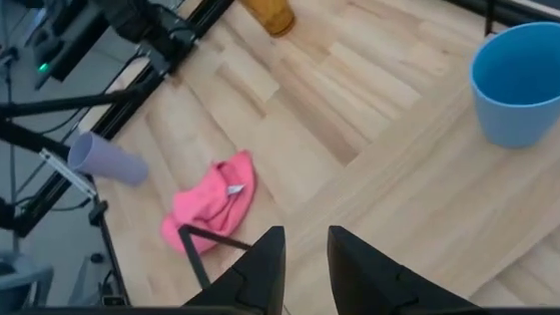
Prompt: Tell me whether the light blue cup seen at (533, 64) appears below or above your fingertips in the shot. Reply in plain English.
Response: The light blue cup seen at (533, 64) appears above the fingertips in the shot.

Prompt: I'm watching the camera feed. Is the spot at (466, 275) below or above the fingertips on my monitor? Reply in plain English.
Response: In the photo, the spot at (466, 275) is below the fingertips.

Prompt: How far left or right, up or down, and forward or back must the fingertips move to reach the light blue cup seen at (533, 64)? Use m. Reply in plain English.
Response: The fingertips need to go 0.218 meters right, 0.054 meters up and 0.214 meters forward.

